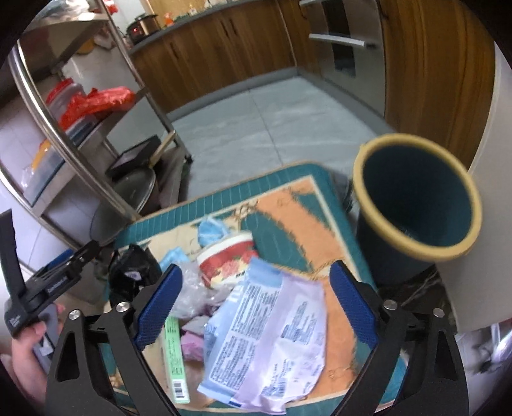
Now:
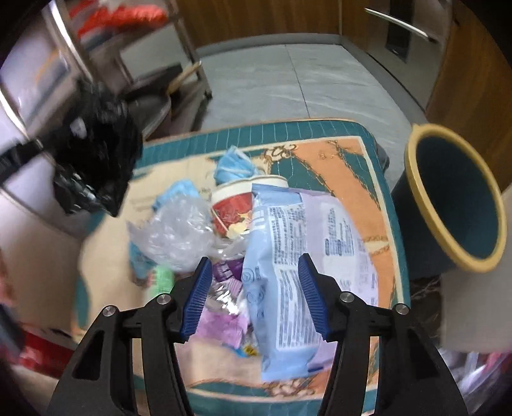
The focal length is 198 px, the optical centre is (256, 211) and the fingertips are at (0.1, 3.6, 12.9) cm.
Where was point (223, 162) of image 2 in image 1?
[201, 229]
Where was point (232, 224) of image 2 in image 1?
[212, 277]
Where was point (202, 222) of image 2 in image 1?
[196, 280]
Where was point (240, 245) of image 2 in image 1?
[224, 293]
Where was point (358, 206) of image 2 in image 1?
[314, 238]
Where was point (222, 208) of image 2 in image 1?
[205, 267]
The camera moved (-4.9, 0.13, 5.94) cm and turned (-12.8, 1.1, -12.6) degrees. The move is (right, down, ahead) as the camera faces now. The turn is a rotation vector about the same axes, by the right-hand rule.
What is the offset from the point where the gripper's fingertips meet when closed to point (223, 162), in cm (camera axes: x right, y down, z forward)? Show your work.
In image 1: (201, 229)
Lens distortion: too large to triangulate
Estimated depth ~ 24.1 cm
Right of the camera ~ -4.1 cm
Down from the camera ~ -6.2 cm
From the fingertips = (right, down, depth) - fingertips = (-4.1, -6.2, 24.1) - (0.1, 3.6, 12.9) = (-4.2, -9.8, 11.2) cm
Would the fingertips close on that exact spot? no
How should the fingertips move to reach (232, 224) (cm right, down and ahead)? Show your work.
In image 1: (212, 277)
Lens distortion: too large to triangulate
Estimated depth ~ 20.2 cm
Right of the camera = (x - centre x) * depth / focal length = (232 - 256) * 20.2 / 198 = -2.4 cm
Down from the camera = (y - centre y) * depth / focal length = (224 - 211) * 20.2 / 198 = 1.3 cm
From the fingertips = (right, down, depth) - fingertips = (-2.4, 1.3, 20.2) - (0.1, 3.6, 12.9) = (-2.5, -2.3, 7.3) cm
Would the fingertips close on that exact spot? no
